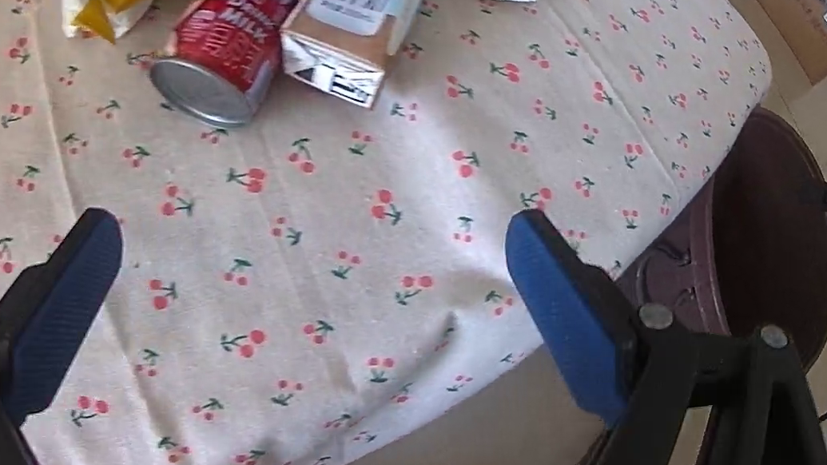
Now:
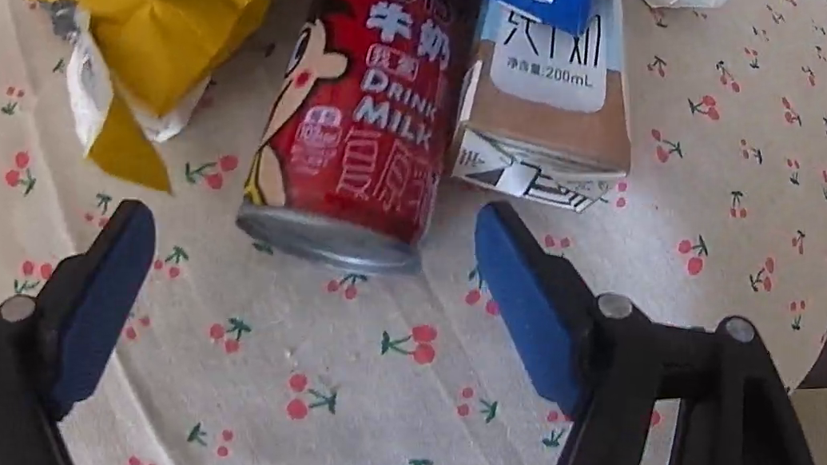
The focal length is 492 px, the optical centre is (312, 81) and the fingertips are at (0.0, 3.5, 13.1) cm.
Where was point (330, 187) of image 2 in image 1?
[198, 48]
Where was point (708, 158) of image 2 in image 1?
[498, 104]
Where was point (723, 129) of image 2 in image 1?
[520, 89]
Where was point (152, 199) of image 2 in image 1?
[103, 69]
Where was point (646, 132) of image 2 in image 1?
[442, 75]
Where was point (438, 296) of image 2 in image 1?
[270, 152]
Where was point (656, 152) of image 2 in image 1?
[447, 89]
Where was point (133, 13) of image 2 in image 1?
out of view
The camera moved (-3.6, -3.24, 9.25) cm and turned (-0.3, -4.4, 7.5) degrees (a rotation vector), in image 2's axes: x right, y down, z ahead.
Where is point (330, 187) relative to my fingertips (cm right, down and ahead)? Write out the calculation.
In image 1: (198, 48)
Lens distortion: small
Corrected for the turn = (198, 48) rotated by (0.3, 4.4, -7.5) degrees = (234, 58)
Parallax in y = 58 - 187 = -129 px
Pixels from centre = 58 - 81 = -23 px
Depth = (focal length * move down - pixels from centre * move ahead) / parallax = (492 * (-3.24) - (-23) * 9.25) / (-129) = (-1594.08 - (-212.75)) / (-129) = -1381.33 / (-129) = 10.7 cm
Right of the camera = (x - centre x) * depth / focal length = (330 - 312) * 10.7 / 492 = 0.4 cm
Down from the camera = (y - centre y) * depth / focal length = (187 - 81) * 10.7 / 492 = 2.3 cm
Offset = (right, down, depth) - fingertips = (0.4, 2.3, 10.7) - (0.0, 3.5, 13.1) = (0.4, -1.2, -2.4) cm
Between the fingers? maybe
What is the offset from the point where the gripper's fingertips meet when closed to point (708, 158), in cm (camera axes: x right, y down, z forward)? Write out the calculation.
In image 1: (498, 104)
Lens distortion: too large to triangulate
Estimated depth ≈ 14.0 cm
Right of the camera ≈ 15.0 cm
Down from the camera ≈ 2.9 cm
Offset = (right, down, depth) - fingertips = (15.0, 2.9, 14.0) - (0.0, 3.5, 13.1) = (15.0, -0.6, 0.9) cm
Between the fingers? no
